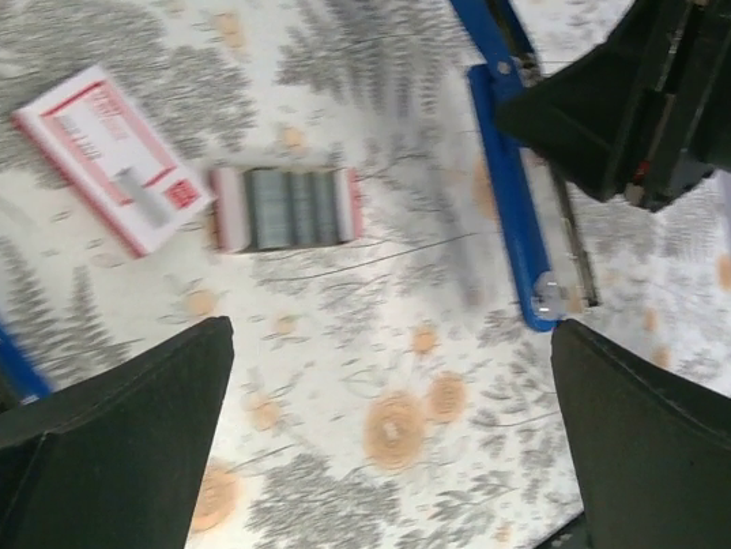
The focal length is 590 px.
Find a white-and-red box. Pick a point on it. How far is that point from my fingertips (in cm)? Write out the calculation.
Where the fingertips would meet: pixel (393, 330), depth ~ 14.9 cm
White-and-red box: pixel (83, 121), depth ~ 22.0 cm
Forward = object depth - fingertip depth = 22.0 - 14.9 = 7.1 cm
Right of the fingertips ~ -11.8 cm
Down from the fingertips ~ -7.0 cm
Distance = sqrt(forward**2 + right**2 + down**2) = sqrt(7.1**2 + (-11.8)**2 + (-7.0)**2) = 15.4 cm
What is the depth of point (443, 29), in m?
0.372
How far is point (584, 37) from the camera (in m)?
0.482
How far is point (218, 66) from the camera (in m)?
0.271
